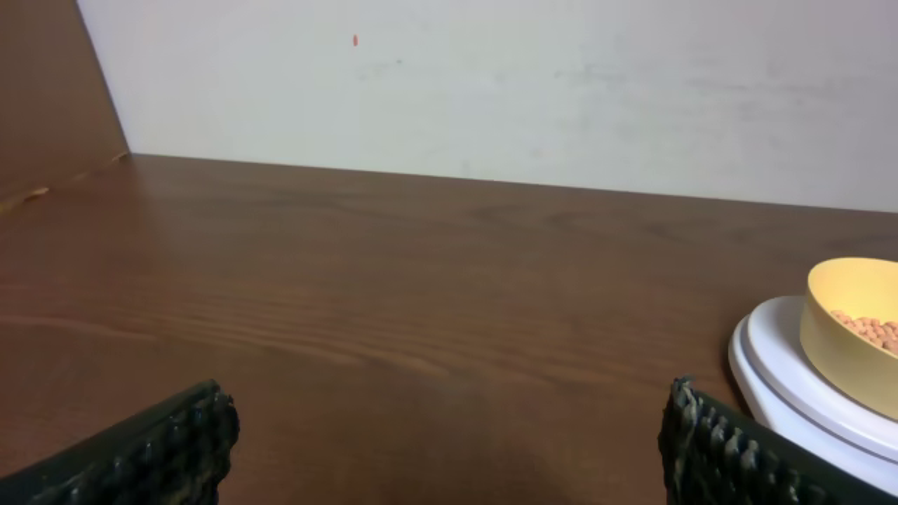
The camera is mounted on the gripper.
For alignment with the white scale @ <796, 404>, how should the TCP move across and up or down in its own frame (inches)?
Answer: 8.2 inches to the right, then 5.1 inches down
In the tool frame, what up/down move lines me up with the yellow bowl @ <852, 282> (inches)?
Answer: 3.4 inches down
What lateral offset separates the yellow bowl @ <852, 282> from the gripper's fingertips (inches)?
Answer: 11.0 inches to the right
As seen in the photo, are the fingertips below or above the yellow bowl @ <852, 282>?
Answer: below
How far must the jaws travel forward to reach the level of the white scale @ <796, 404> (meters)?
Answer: ~0.134 meters
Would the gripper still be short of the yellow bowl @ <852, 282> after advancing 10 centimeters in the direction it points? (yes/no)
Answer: yes
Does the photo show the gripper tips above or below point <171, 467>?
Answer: above
